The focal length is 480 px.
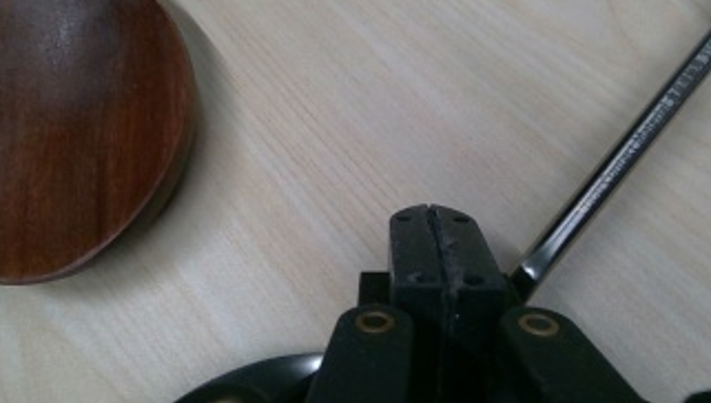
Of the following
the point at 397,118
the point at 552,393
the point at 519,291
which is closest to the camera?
the point at 552,393

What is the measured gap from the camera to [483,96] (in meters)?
0.128

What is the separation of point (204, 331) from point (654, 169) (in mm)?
117

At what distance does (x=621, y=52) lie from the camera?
12.7 cm

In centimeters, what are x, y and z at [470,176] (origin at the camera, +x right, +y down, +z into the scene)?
(2.9, -0.6, 12.1)

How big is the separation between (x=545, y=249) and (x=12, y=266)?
0.400ft

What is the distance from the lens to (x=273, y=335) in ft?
0.376

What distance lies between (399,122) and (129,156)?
0.069 metres

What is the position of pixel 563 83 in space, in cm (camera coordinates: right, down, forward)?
(5.6, -3.2, 12.6)

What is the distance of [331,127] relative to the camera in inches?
5.13

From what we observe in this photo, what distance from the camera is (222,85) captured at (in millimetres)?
139

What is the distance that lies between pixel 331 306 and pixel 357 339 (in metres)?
0.050

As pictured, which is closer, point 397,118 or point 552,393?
point 552,393

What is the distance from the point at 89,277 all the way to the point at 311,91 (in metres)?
0.075

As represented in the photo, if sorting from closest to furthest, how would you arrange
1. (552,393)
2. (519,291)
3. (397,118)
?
(552,393)
(519,291)
(397,118)

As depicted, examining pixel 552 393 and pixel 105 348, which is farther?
pixel 105 348

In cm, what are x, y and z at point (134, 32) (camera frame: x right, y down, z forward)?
(-5.9, -4.5, 13.2)

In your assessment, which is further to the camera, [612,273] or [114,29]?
[114,29]

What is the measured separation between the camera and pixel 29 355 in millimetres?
121

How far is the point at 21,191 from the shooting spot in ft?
0.404

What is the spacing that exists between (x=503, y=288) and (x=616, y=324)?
5.3 cm

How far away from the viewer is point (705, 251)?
10.8 centimetres

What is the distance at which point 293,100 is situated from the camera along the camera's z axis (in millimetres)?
134
